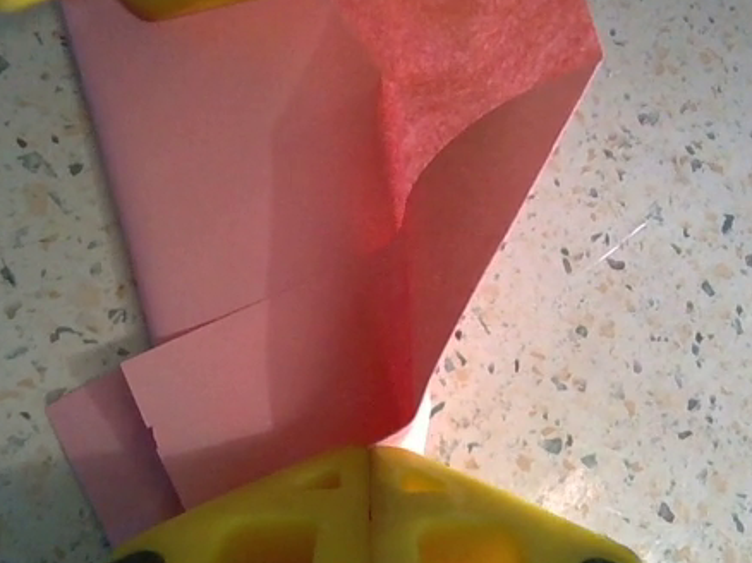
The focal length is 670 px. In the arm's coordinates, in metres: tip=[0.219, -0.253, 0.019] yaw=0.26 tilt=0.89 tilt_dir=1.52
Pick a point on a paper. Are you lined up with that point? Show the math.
Paper: at (309, 225)
Where the gripper would land if it went straight down: (347, 487)
Offset right in the image ≈ -0.008 m
Offset up in the image ≈ 0.040 m
Image right, in the arm's axes = (cos(yaw), sin(yaw)) = (cos(0.26), sin(0.26)) = (0.966, 0.257)
Image up, in the arm's axes = (-sin(yaw), cos(yaw)) = (-0.257, 0.966)
Move = offset right * image right + offset up * image up = -0.008 * (0.966, 0.257) + 0.040 * (-0.257, 0.966) = (-0.018, 0.037) m
Target = tip + move = (0.219, -0.253) + (-0.018, 0.037) = (0.201, -0.216) m
Distance to move = sqrt((-0.018)^2 + 0.037^2) = 0.041 m
Lined up (within 0.02 m)? 0.041 >= 0.02, so no
